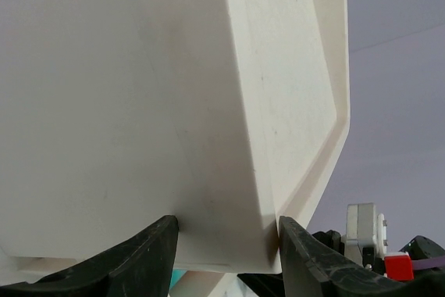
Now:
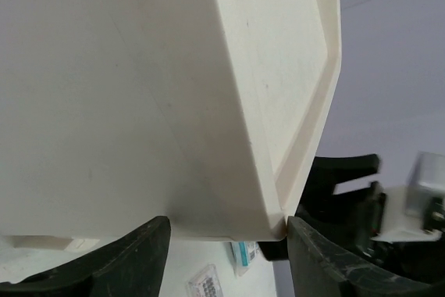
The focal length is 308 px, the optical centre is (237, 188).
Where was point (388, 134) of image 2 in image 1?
[393, 169]
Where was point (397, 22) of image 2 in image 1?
[400, 66]
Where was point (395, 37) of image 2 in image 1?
[398, 79]
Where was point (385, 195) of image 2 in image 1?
moved
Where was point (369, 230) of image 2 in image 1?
moved
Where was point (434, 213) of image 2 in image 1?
moved
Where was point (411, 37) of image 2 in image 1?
[414, 79]
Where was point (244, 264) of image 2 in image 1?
hidden
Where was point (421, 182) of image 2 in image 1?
moved
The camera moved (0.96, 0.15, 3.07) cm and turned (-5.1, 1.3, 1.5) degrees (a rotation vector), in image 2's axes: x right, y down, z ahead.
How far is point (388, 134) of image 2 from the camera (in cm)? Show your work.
Match in image 1: (393, 169)
Lens distortion: small
Without the rotation = (393, 169) rotated by (5.1, -1.3, -1.5) degrees = (385, 138)
Parallax in y = 138 − 134 = 4 px, too small to triangulate
Depth ≈ 61.9 cm
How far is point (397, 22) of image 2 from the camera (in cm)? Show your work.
Match in image 1: (400, 66)
Lens distortion: small
Without the rotation = (400, 66) rotated by (5.1, -1.3, -1.5) degrees = (394, 30)
Parallax in y = 30 − 22 = 8 px, too small to triangulate
Depth ≈ 58.0 cm
